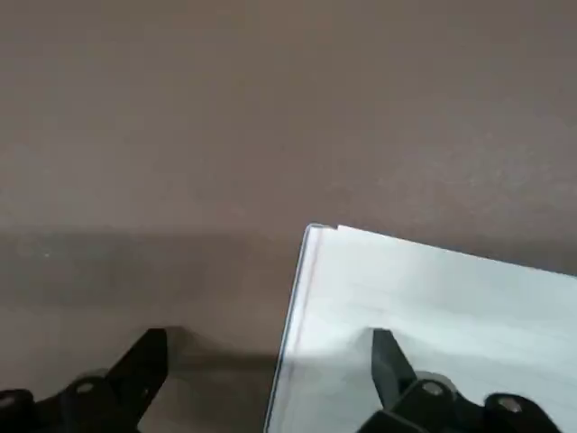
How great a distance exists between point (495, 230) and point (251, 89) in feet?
0.397

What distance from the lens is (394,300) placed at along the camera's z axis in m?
0.141

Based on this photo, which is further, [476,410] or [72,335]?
[72,335]

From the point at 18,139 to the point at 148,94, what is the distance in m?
0.061

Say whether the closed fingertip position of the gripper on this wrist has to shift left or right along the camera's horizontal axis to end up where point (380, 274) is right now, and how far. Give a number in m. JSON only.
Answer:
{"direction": "right", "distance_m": 0.045}

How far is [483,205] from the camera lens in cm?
14.9

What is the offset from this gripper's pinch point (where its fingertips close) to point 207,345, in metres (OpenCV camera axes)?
(-0.027, 0.003, -0.006)

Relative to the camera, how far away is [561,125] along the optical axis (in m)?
0.148

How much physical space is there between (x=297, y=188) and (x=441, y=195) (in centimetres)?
6.2

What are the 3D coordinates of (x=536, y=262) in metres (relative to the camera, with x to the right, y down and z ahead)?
(0.105, 0.017, 0.148)

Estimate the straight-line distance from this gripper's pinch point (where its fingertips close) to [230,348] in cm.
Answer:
1.9

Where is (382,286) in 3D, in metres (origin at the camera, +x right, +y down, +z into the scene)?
(0.037, 0.026, 0.141)

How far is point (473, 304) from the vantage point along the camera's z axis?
13.9 cm

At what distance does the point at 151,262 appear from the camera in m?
0.151

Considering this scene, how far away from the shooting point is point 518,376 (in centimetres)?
13.8

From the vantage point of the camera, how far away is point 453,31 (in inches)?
5.90

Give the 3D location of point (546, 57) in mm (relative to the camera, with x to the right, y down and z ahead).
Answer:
(110, -70, 149)

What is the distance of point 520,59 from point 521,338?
0.384 ft

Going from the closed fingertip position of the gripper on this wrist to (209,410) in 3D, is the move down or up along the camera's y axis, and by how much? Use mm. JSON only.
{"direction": "down", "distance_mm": 31}

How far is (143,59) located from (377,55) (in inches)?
4.02

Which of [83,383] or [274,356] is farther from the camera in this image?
[274,356]

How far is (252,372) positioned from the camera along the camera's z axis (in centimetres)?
15.0

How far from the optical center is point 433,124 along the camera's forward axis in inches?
5.89

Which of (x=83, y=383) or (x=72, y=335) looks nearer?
(x=83, y=383)

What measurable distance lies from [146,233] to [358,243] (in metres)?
0.091
